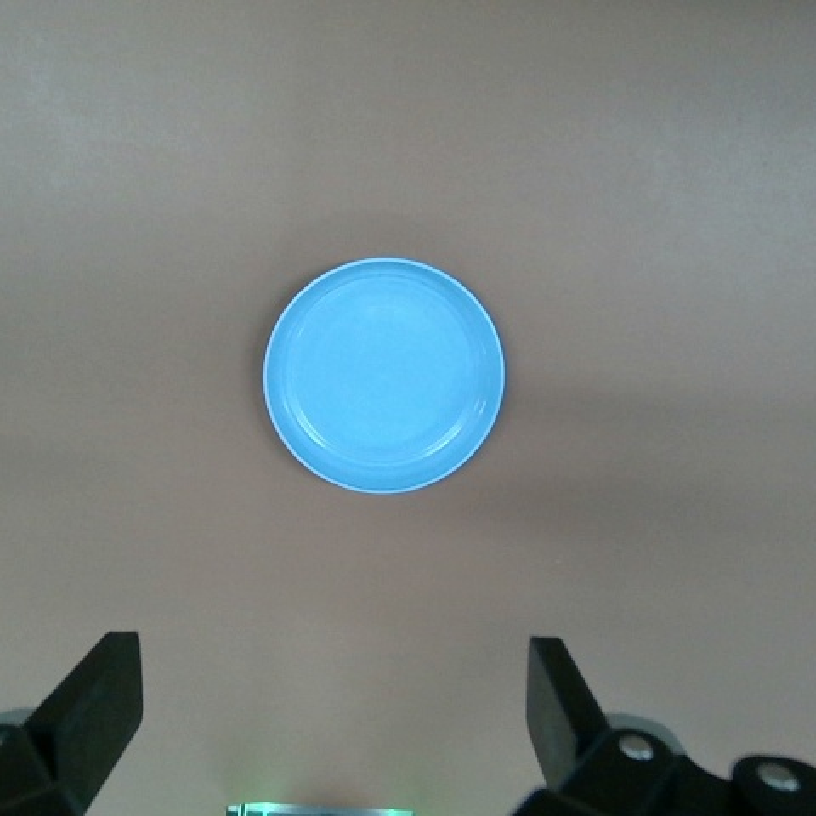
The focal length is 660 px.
Width-wise, the blue plate comes in at 200 millimeters.
The z-distance from the camera to the blue plate is 555 millimeters.
